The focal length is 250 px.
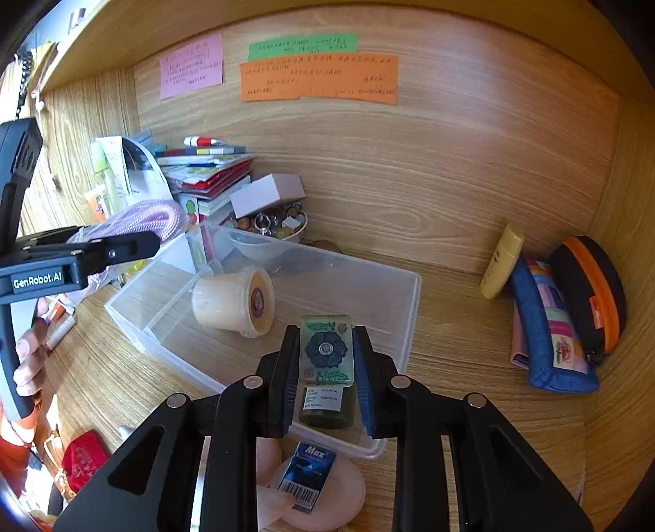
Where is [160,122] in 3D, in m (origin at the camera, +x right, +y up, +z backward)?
(-0.298, 0.271, -0.329)

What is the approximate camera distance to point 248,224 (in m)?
0.30

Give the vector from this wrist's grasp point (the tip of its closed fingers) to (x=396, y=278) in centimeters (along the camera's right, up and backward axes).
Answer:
(6.5, 3.1, -9.8)

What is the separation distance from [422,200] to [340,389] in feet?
0.81

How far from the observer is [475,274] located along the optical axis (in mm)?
330

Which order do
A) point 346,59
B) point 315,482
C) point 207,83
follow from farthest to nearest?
point 207,83 > point 346,59 > point 315,482

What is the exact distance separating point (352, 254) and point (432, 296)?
132 mm

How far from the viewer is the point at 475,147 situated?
232mm

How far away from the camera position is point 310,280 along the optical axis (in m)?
0.27

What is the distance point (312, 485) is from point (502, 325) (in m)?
0.28

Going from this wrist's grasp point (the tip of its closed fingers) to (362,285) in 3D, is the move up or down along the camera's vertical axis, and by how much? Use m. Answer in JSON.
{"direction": "up", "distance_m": 0.023}

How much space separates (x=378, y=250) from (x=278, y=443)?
0.936 ft

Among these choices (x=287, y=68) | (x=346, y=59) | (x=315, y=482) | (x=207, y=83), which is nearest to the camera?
(x=315, y=482)

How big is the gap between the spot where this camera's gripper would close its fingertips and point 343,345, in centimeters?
1.9

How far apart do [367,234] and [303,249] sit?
0.14 meters

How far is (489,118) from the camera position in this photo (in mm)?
204

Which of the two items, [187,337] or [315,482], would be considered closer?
[315,482]

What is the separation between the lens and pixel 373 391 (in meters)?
0.07

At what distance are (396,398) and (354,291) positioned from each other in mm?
191

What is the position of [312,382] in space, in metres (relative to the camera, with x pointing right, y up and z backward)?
(-0.005, -0.049, -0.105)

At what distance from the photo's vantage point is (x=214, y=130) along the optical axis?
320 millimetres

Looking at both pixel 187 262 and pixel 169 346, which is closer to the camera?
pixel 169 346

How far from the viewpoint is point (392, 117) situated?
247mm

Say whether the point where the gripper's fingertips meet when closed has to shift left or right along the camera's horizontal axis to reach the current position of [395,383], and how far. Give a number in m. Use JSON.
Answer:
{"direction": "right", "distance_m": 0.022}

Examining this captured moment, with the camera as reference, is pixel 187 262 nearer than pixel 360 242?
Yes

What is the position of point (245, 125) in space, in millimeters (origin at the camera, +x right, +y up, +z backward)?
(-112, 209, -304)

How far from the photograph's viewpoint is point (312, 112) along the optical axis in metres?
0.27
